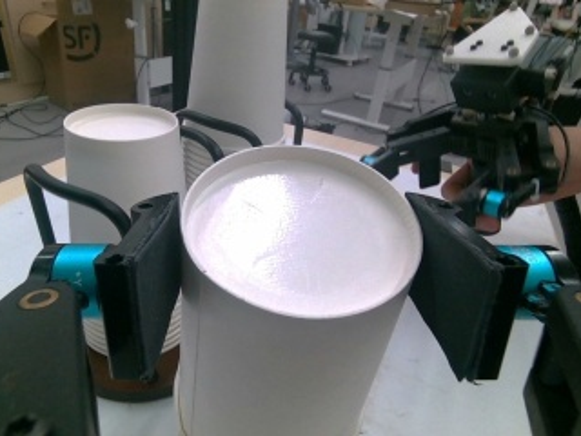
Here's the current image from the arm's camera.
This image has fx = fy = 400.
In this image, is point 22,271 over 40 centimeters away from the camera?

no

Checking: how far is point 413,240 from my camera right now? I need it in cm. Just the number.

9.4

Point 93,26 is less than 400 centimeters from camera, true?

yes

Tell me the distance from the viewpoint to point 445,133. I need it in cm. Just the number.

31.1

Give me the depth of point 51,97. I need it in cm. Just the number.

242.9

